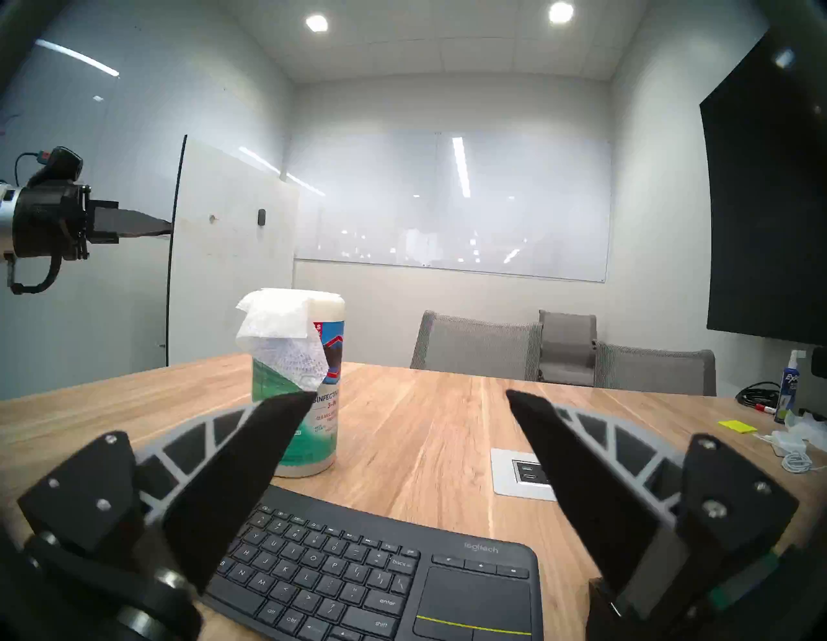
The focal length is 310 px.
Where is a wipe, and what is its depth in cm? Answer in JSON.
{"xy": [277, 332], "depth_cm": 31.1}
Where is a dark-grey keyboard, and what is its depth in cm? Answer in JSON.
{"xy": [311, 568], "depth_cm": 20.5}
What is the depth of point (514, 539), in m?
0.272
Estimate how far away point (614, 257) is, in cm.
226.8
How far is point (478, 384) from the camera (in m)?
0.848
